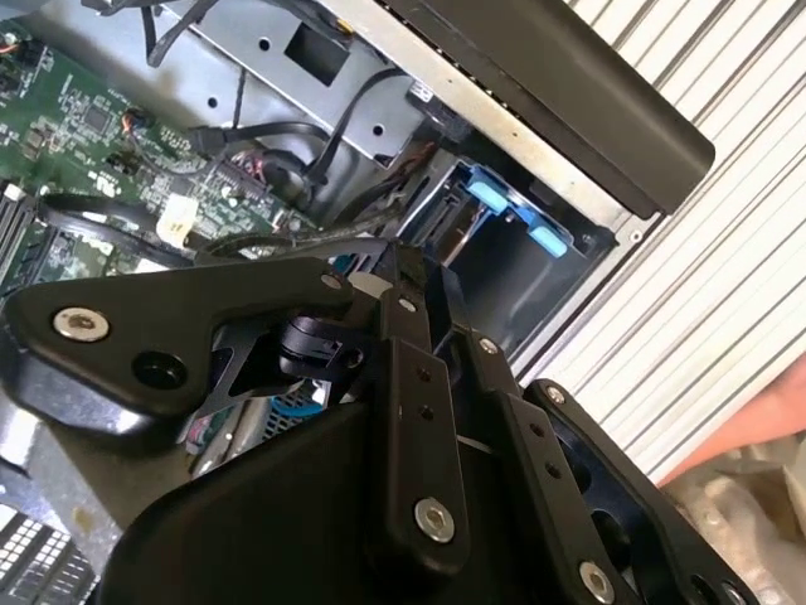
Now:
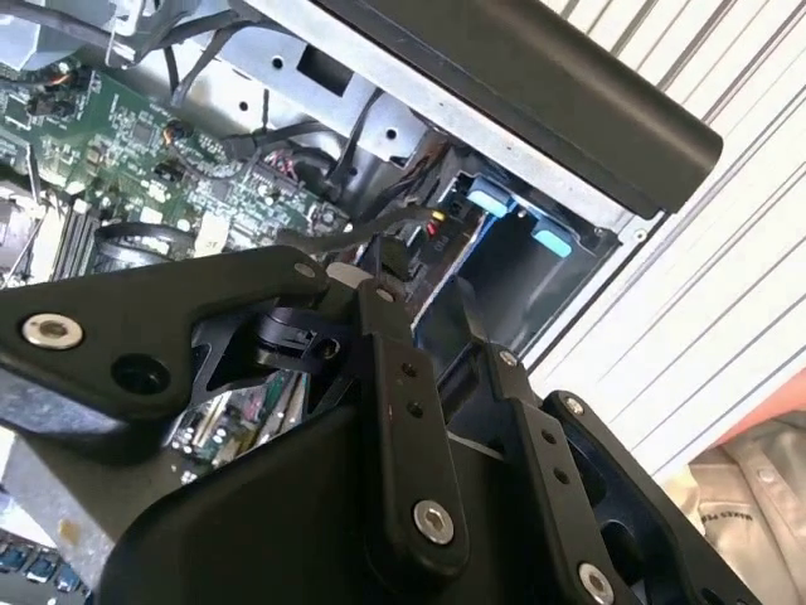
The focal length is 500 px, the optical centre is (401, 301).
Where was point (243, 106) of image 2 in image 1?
[212, 103]
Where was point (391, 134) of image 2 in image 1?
[377, 130]
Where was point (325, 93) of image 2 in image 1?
[312, 82]
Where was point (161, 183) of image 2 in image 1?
[112, 175]
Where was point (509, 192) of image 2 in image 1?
[507, 186]
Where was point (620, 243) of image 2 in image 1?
[616, 244]
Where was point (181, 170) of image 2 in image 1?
[137, 163]
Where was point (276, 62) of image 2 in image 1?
[262, 44]
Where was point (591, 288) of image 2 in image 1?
[584, 290]
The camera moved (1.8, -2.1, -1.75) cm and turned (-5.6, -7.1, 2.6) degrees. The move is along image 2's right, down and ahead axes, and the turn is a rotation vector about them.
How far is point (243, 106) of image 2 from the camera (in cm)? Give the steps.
In image 1: (212, 103)
Lens distortion: small
Corrected for the turn = (212, 103) rotated by (5.6, 7.1, -2.6) degrees = (264, 61)
Disparity in y = 61 - 106 = -45 px
Pixels from centre = 61 - 301 = -240 px
Depth = (focal length * move down - pixels from centre * move ahead) / disparity = (500 * (-2.1) - (-240) * (-1.75)) / (-45) = (-1050 - 420) / (-45) = -1470 / (-45) = 32.7 cm
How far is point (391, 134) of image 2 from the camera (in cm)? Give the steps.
In image 1: (377, 130)
Lens distortion: small
Corrected for the turn = (377, 130) rotated by (5.6, 7.1, -2.6) degrees = (430, 73)
Disparity in y = 73 - 134 = -61 px
Pixels from centre = 73 - 301 = -228 px
Depth = (focal length * move down - pixels from centre * move ahead) / disparity = (500 * (-2.1) - (-228) * (-1.75)) / (-61) = (-1050 - 399) / (-61) = -1449 / (-61) = 23.8 cm
